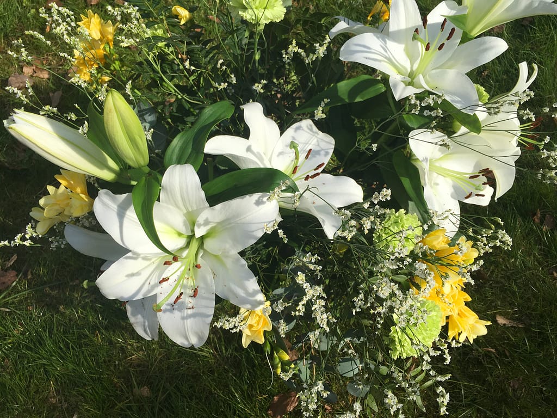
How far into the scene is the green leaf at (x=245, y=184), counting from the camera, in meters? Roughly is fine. about 0.53 m
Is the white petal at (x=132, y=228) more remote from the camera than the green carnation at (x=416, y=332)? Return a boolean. false
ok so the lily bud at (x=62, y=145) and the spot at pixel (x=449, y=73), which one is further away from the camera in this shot the spot at pixel (x=449, y=73)
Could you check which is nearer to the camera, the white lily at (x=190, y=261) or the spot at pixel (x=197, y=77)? the white lily at (x=190, y=261)
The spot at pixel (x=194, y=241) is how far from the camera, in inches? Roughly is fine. about 22 in
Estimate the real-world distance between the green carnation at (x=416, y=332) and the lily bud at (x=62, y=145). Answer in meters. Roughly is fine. about 0.38 m
